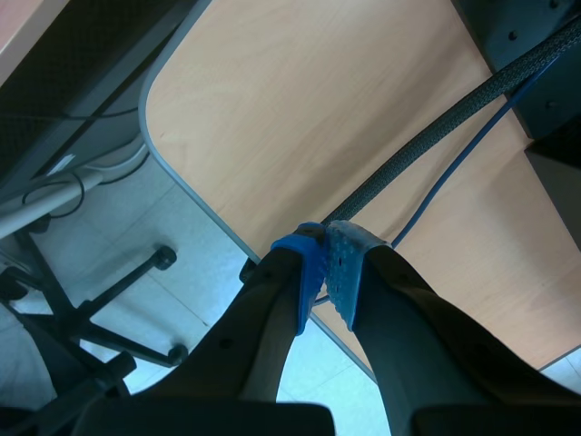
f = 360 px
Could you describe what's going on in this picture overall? A gripper with dark arms and blue tips is held over a light wood-coloured tabletop with a grey edge. A thick black braided cable and a thinner blue one run across the surface towards a dark metal structure. Below the table there is a pale tiled floor with a black wheeled base, like that of an office chair.
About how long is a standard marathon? A standard marathon is about 42.2 kilometres long.
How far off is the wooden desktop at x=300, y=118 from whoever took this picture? Estimated at 27.7 cm.
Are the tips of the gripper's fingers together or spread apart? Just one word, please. Together
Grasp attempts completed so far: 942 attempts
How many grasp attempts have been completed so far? So far, 942 grasp attempts have been completed.
